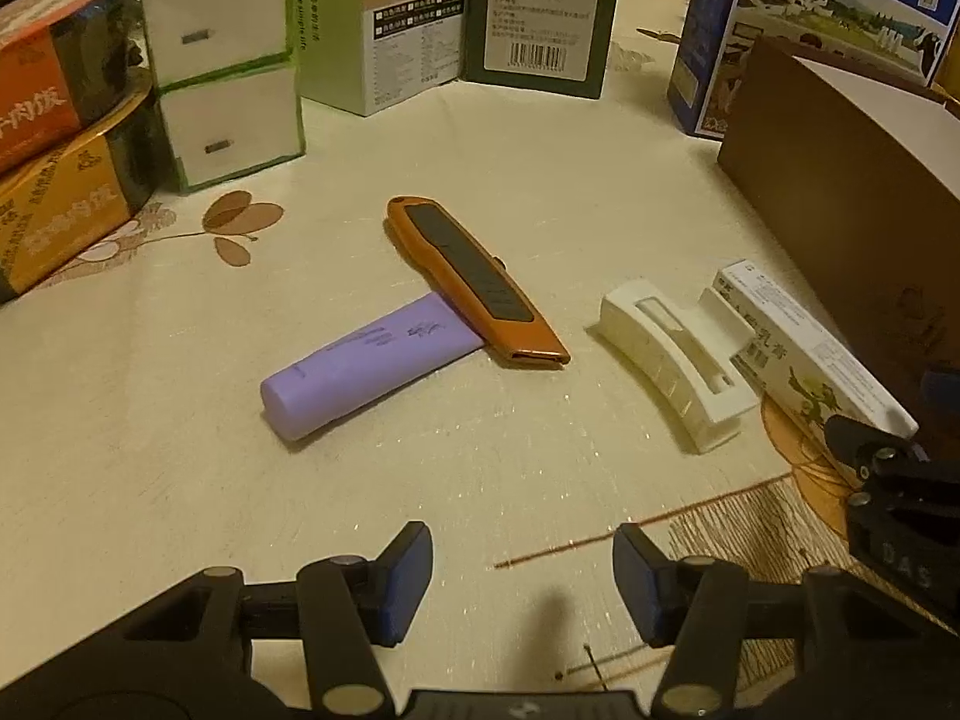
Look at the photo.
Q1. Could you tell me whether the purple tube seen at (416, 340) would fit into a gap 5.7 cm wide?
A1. yes

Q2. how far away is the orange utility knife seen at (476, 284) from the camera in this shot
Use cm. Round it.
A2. Maybe 28 cm.

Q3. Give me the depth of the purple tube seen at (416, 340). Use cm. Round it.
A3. It's roughly 26 cm from the lens.

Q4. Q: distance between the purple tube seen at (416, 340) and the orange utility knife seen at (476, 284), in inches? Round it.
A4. My estimate is 2 in.

